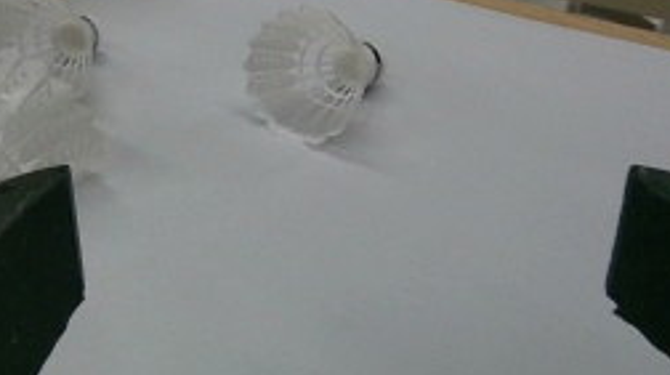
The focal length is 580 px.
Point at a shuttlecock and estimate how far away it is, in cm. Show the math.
Location: (315, 67)
Edge pixels: (255, 35), (356, 114)
Apparent size = sqrt((356 - 255)^2 + (114 - 35)^2) = 128 px
True size: about 6.2 cm
Depth = focal length * true size / apparent size = 580 * 6.2 / 128 = 28.1 cm
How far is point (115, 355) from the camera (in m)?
0.172
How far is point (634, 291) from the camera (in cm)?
8.8
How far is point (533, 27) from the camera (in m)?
0.402
